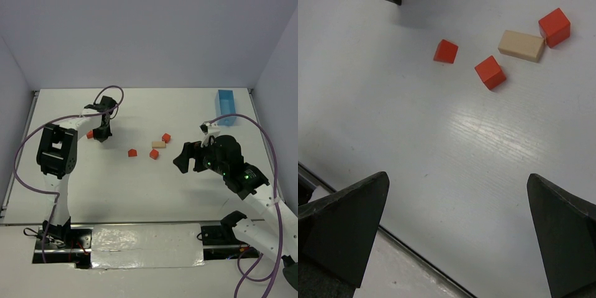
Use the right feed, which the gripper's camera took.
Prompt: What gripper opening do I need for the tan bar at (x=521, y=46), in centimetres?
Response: Around 3.3 centimetres across.

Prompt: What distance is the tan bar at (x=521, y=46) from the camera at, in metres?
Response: About 0.332 metres from the camera.

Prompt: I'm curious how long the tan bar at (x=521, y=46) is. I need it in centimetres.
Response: 6.2 centimetres.

